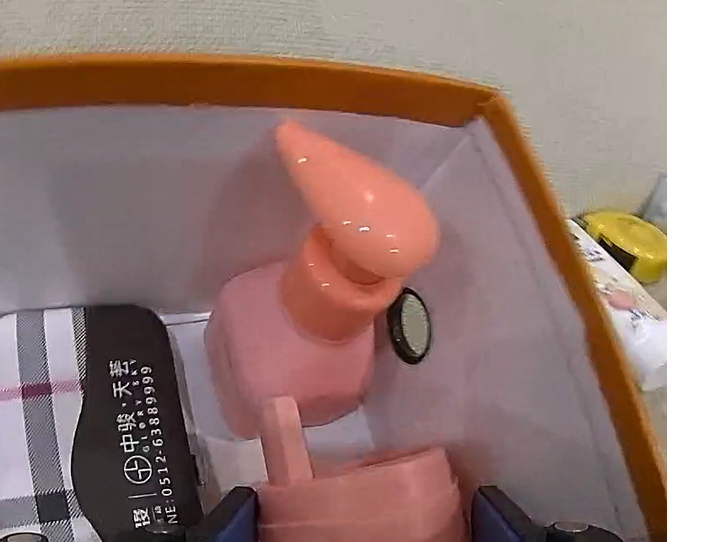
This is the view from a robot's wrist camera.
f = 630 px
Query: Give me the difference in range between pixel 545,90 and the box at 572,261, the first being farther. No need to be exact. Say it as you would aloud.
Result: Sixteen centimetres
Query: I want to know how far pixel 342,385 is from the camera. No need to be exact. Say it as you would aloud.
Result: Sixteen centimetres
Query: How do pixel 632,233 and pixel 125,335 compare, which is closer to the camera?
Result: Pixel 125,335
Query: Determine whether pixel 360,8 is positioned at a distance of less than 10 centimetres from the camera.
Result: No
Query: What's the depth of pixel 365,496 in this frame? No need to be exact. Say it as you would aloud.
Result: Twelve centimetres
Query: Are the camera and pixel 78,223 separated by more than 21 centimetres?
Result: No
